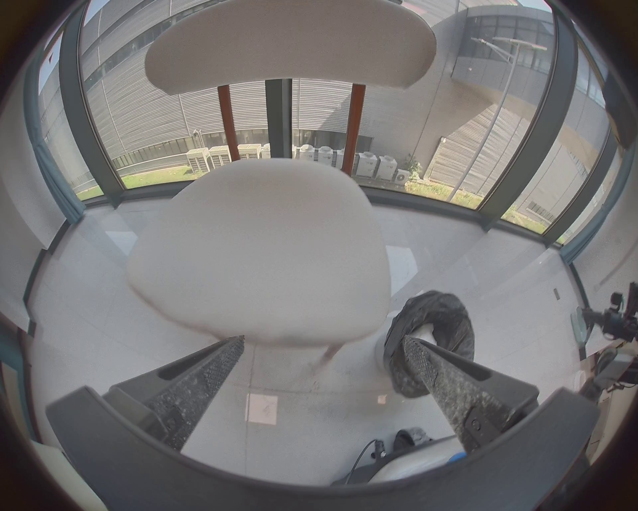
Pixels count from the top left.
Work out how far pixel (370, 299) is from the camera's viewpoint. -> 181 mm.
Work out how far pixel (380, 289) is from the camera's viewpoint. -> 189 mm.
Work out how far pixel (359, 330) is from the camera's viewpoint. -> 163 mm.
